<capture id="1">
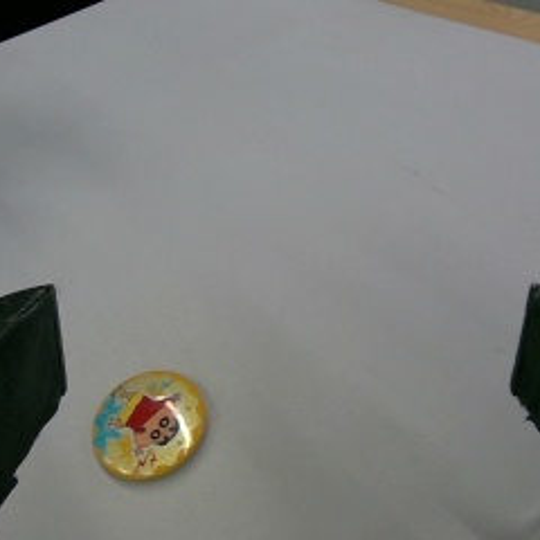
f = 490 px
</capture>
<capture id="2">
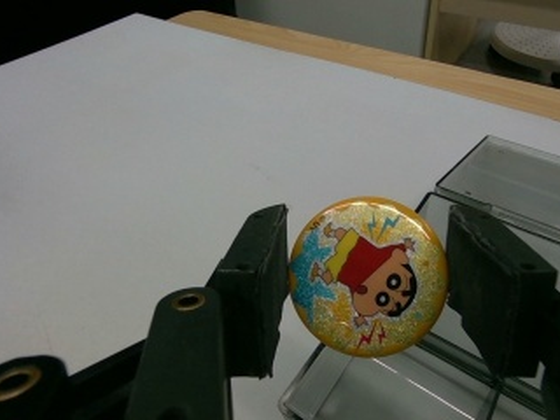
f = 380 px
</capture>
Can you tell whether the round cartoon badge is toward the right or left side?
Right.
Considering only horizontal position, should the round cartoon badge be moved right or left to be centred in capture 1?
Right.
